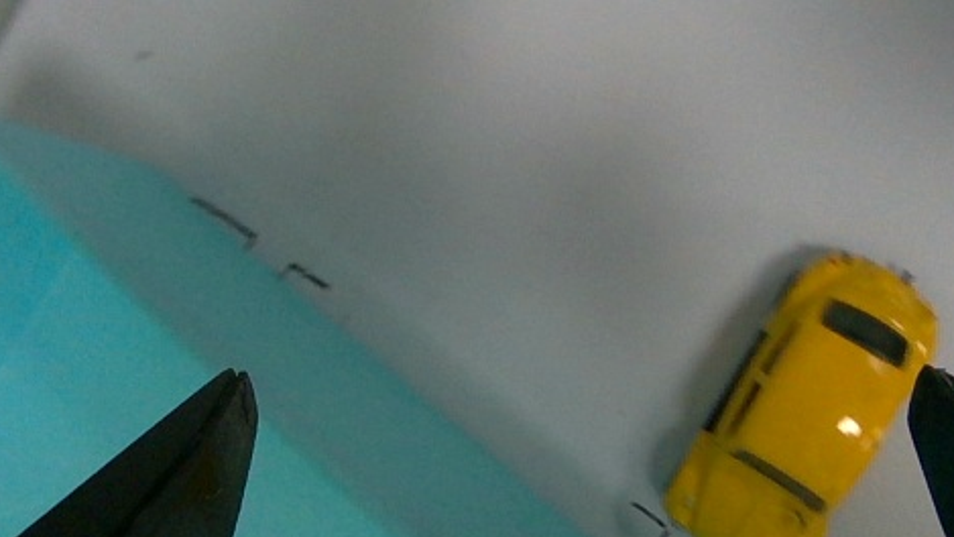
Operator: Coming at the yellow beetle toy from the side nearest the gripper: is that from the right or left in the image?
Robot: left
Operator: Is the yellow beetle toy neither left of the centre nor in the exact middle of the photo?
Robot: yes
Operator: Is the claim 'the teal bin at (29, 377) is not on the left side of the photo' correct?
Robot: no
